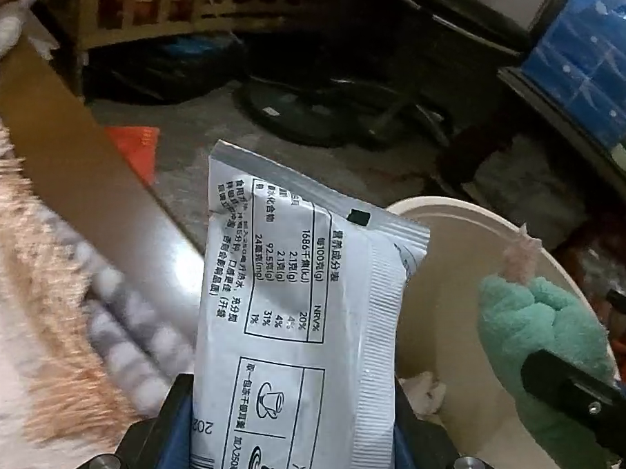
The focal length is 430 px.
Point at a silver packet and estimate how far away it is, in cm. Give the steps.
Position in the image: (303, 378)
Edge pixels: (194, 361), (394, 379)
Size in the image = sqrt((394 - 194)^2 + (379 - 361)^2) = 201 px
Actual size: about 4.9 cm
Depth = focal length * actual size / size in the image = 430 * 4.9 / 201 = 10.5 cm
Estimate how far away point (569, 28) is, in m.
0.63
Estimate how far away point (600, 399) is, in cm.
11.6
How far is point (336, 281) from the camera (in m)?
0.10
